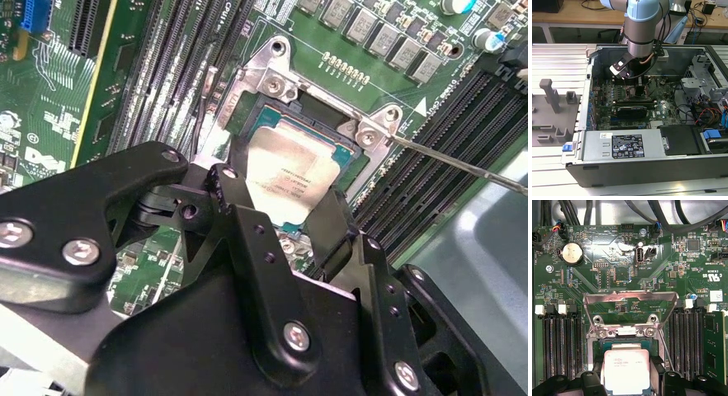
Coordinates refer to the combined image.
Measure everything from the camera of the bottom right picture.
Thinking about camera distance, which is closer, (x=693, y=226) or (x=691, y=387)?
(x=691, y=387)

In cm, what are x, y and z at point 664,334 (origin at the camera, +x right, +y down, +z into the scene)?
(3.5, 3.6, 16.5)

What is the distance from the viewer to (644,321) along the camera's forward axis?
0.540 ft

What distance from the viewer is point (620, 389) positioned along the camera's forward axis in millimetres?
147

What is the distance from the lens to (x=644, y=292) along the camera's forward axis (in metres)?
0.165

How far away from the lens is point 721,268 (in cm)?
17.4

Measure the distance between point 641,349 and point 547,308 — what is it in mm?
95

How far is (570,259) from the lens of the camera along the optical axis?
154 millimetres

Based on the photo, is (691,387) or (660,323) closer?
(691,387)

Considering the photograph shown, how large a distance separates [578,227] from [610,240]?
35 mm

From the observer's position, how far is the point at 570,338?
155 millimetres

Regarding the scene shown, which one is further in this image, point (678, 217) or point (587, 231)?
point (678, 217)

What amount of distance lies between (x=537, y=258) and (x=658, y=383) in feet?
0.513

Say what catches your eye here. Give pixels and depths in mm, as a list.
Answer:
- cpu (626,370): 147 mm
- open motherboard socket (625,332): 156 mm

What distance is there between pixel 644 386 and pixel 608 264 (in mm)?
122

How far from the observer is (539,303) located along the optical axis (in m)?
0.155

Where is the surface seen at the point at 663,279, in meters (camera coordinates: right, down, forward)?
(0.034, -0.019, 0.168)

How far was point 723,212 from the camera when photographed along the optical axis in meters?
0.163
